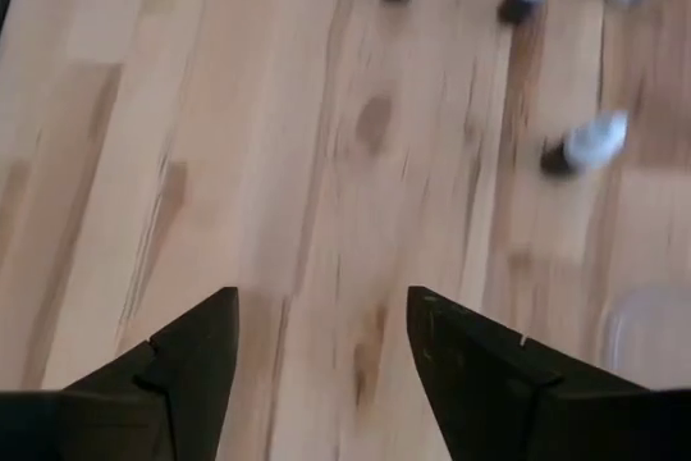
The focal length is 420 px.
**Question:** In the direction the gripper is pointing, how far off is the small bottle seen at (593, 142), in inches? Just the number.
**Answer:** 3.3

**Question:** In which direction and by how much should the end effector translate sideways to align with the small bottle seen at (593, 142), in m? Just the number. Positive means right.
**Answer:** 0.118

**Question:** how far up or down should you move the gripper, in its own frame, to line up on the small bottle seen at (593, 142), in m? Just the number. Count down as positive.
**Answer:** -0.030

